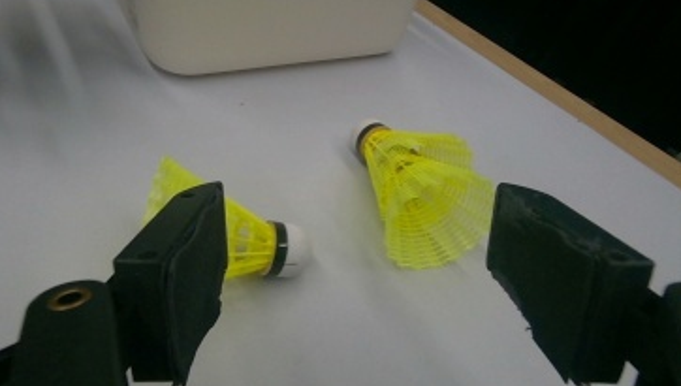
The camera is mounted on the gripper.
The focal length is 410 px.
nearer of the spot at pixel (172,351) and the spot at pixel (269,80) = The spot at pixel (172,351)
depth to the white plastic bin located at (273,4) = 11.4 inches
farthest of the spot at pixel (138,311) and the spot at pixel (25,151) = The spot at pixel (25,151)
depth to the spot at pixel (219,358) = 6.9 inches
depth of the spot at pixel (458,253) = 9.6 inches
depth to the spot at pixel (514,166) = 12.8 inches
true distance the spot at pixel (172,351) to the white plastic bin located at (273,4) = 10.9 inches
